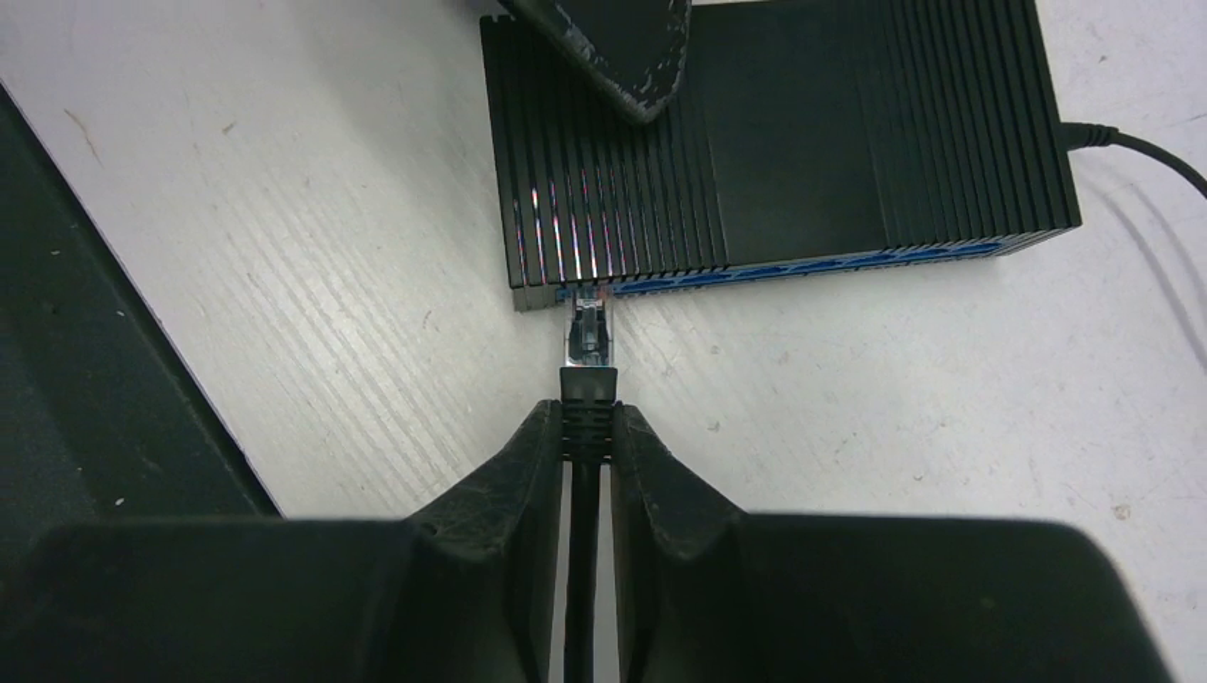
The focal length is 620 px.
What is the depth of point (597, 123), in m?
0.144
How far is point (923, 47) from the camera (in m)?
0.151
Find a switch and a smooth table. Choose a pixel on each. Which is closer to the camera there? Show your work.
Switch: at (797, 128), depth ≈ 14.7 cm
Smooth table: at (883, 427), depth ≈ 17.2 cm
Comparison: 14.7 < 17.2
Closer: switch
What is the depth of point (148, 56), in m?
0.162
